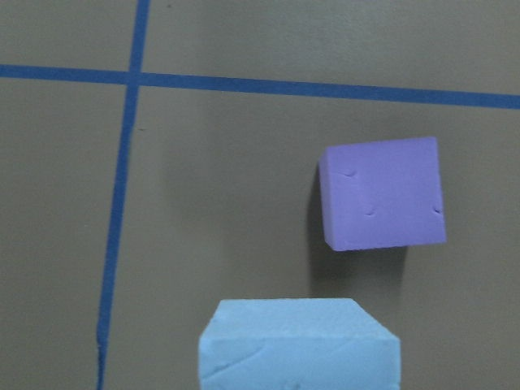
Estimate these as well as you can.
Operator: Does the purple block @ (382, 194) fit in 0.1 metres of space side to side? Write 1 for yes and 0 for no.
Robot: 1
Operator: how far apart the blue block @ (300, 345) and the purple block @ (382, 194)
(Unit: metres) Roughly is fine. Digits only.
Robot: 0.12
